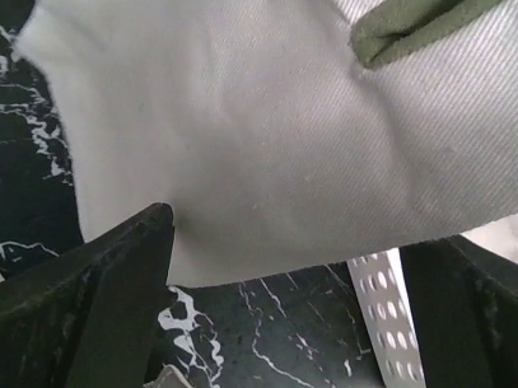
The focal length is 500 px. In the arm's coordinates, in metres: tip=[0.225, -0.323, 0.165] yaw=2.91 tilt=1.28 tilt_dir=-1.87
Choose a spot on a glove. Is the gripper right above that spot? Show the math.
Glove: at (340, 54)
Spot straight below the gripper: (284, 217)
Offset right in the image ≈ -0.002 m
Offset up in the image ≈ 0.017 m
Image right, in the arm's axes = (cos(yaw), sin(yaw)) = (cos(2.91), sin(2.91)) = (-0.973, 0.230)
Image up, in the arm's axes = (-sin(yaw), cos(yaw)) = (-0.230, -0.973)
Move = offset right × image right + offset up × image up = -0.002 × (-0.973, 0.230) + 0.017 × (-0.230, -0.973) = (-0.002, -0.017) m
New position = tip + move = (0.225, -0.323) + (-0.002, -0.017) = (0.223, -0.340) m
Length of the move = √((-0.002)² + (-0.017)²) = 0.017 m
Lined up (within 0.02 m)? 0.017 < 0.02, so yes
